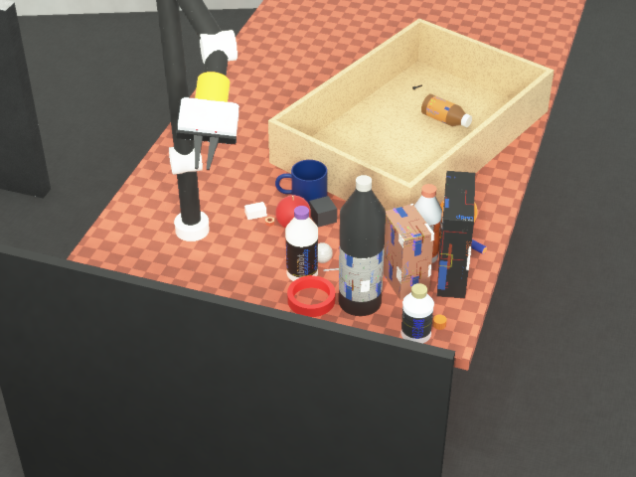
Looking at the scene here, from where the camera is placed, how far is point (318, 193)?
2524 mm

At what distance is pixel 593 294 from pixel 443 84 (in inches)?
36.09

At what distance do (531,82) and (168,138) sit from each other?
0.90 meters

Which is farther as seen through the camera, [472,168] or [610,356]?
[610,356]

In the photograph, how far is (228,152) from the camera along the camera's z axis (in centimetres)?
271.2

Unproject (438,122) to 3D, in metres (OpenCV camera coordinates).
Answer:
(0.297, -0.285, 2.800)

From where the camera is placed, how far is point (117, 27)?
4657 millimetres

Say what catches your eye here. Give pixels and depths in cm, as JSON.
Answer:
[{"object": "box", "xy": [406, 249], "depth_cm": 223.7}]

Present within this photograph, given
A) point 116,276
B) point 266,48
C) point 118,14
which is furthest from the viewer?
point 118,14

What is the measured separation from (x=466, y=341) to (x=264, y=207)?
0.57 meters

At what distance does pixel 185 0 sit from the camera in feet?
6.95

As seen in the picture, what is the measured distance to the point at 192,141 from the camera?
7.649ft

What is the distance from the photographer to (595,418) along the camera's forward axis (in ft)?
10.07

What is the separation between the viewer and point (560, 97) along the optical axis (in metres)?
4.26

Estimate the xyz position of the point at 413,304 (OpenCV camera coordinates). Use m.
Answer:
(0.183, 0.126, 2.174)

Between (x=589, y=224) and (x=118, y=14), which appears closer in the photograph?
(x=589, y=224)

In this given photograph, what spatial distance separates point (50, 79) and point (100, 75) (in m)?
0.19

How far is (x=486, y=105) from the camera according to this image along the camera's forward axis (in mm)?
2856
